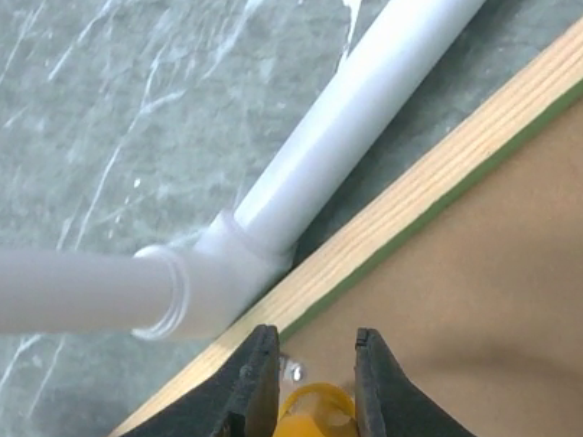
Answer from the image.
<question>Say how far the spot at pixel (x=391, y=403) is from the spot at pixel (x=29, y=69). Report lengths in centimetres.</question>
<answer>about 34.8 cm</answer>
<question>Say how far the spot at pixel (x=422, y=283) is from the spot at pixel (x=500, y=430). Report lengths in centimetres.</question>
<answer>about 5.2 cm</answer>
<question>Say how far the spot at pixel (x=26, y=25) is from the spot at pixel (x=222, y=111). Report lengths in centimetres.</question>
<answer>about 17.6 cm</answer>
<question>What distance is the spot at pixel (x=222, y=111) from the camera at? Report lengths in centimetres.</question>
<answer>about 28.3 cm</answer>
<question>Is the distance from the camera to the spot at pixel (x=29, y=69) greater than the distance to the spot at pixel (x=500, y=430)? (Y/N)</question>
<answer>Y</answer>
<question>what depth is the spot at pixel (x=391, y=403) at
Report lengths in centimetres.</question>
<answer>about 9.3 cm</answer>
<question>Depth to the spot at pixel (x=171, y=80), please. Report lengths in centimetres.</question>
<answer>about 30.6 cm</answer>
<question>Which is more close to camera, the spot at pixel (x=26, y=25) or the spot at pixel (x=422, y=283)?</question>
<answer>the spot at pixel (x=422, y=283)</answer>
